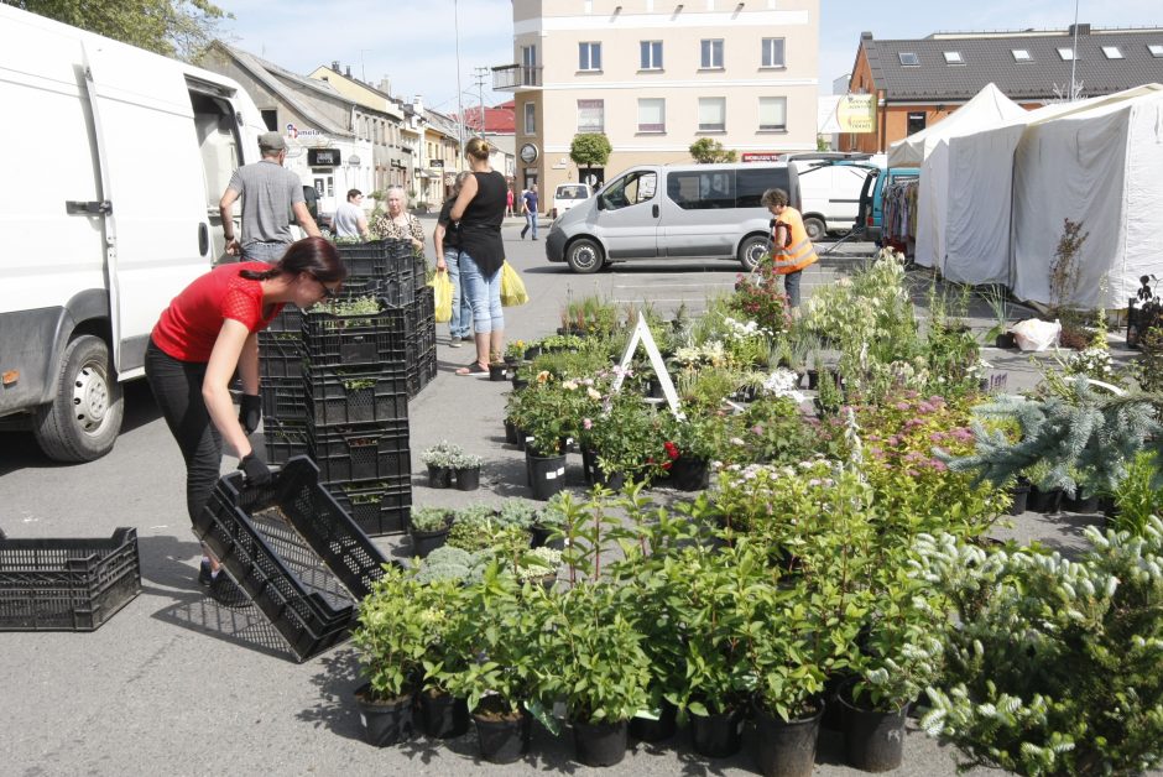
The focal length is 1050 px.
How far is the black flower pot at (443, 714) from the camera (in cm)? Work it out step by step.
Endpoints: (419, 714), (469, 714)
Actual size ≈ 17.4 cm
Size in pixels = 469 - 419 = 50 px
Depth = focal length · actual size / size in pixels = 1050 · 17.4 / 50 = 365.4 cm
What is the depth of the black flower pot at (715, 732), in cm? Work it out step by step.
Endpoints: (690, 735), (741, 735)
Actual size ≈ 17.3 cm
Size in pixels = 741 - 690 = 51 px
Depth = focal length · actual size / size in pixels = 1050 · 17.3 / 51 = 356.2 cm
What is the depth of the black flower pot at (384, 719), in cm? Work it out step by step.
Endpoints: (370, 685), (370, 744)
Actual size ≈ 20.7 cm
Size in pixels = 744 - 685 = 59 px
Depth = focal length · actual size / size in pixels = 1050 · 20.7 / 59 = 368.4 cm
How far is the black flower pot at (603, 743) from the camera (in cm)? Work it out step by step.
Endpoints: (573, 742), (627, 742)
Actual size ≈ 18.3 cm
Size in pixels = 627 - 573 = 54 px
Depth = focal length · actual size / size in pixels = 1050 · 18.3 / 54 = 355.8 cm
